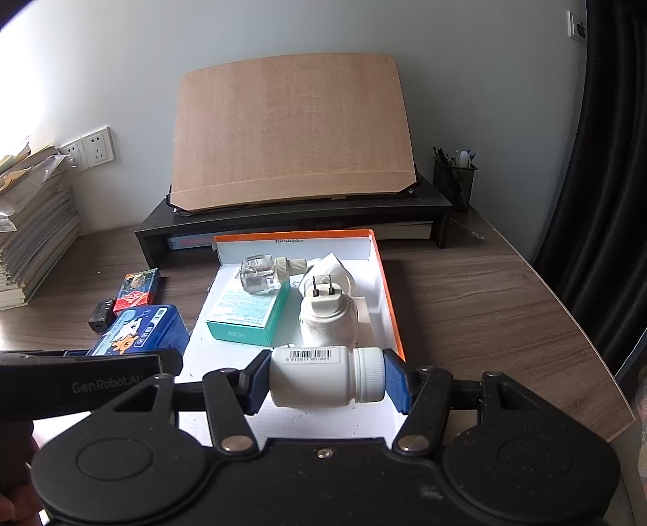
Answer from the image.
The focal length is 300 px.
Prompt: Report the depth value at the spot at <381, 339>.
A. 31 cm
B. 16 cm
C. 62 cm
D. 8 cm
Response: A

Prompt: What is the distance between the camera and the spot at <270, 194>?
A. 149 cm
B. 79 cm
C. 41 cm
D. 22 cm
Response: C

Prompt: In this picture, how far from the camera is the spot at <263, 130>?
A. 42 cm
B. 98 cm
C. 64 cm
Response: A

